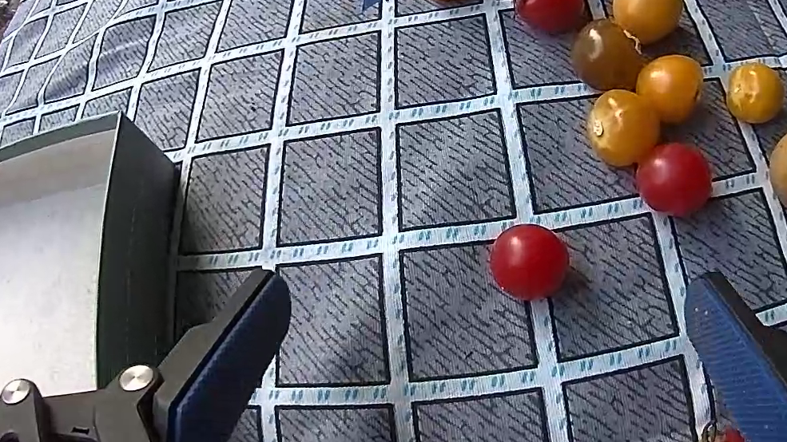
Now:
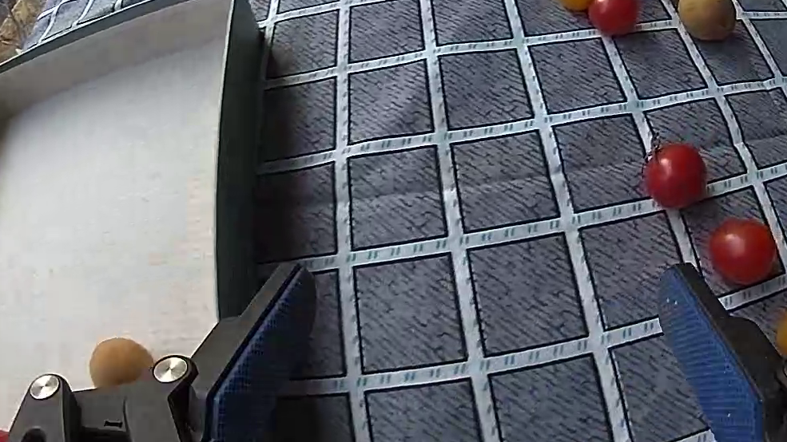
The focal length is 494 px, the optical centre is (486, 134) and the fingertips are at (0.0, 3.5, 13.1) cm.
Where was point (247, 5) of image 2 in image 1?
[138, 149]
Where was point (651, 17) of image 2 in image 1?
[728, 168]
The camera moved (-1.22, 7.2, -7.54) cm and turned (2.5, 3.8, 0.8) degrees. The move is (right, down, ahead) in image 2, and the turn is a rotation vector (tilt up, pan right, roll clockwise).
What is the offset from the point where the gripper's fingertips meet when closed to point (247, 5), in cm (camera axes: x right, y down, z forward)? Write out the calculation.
Same point in image 1: (138, 149)
Lens distortion: too large to triangulate
Depth ≈ 20.0 cm
Right of the camera ≈ -10.8 cm
Down from the camera ≈ -5.9 cm
From the fingertips = (right, down, depth) − fingertips = (-10.8, -5.9, 20.0) − (0.0, 3.5, 13.1) = (-10.8, -9.4, 6.9) cm
Is that point where the fingertips would close? no
